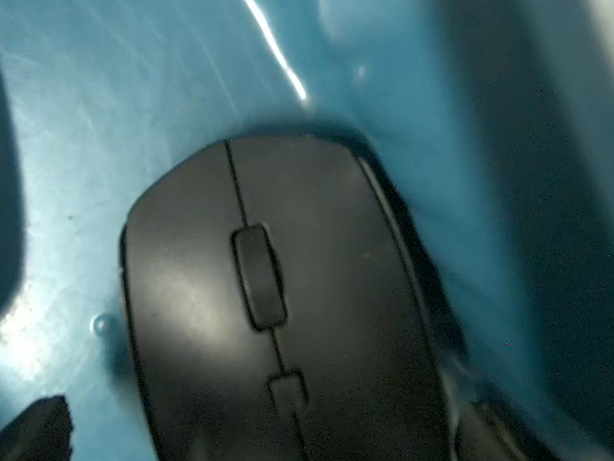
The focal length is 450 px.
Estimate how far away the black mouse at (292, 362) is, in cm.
8.8
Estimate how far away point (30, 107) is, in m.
0.101
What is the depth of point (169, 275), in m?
0.091
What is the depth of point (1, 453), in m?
0.076
